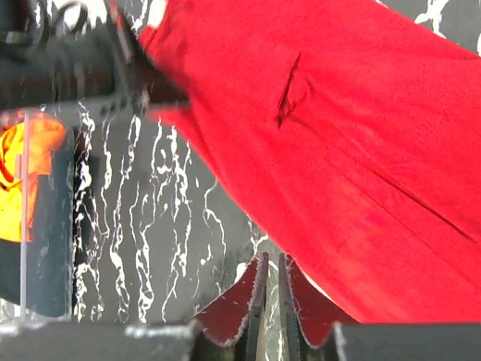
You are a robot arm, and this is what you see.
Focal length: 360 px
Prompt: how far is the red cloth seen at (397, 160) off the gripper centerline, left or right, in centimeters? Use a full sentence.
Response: Measured sideways from the fingers, the position of the red cloth seen at (397, 160) is 10.9 centimeters right.

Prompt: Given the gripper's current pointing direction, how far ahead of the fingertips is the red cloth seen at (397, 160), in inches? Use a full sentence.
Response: The gripper's remaining advance to be level with the red cloth seen at (397, 160) is 6.4 inches.

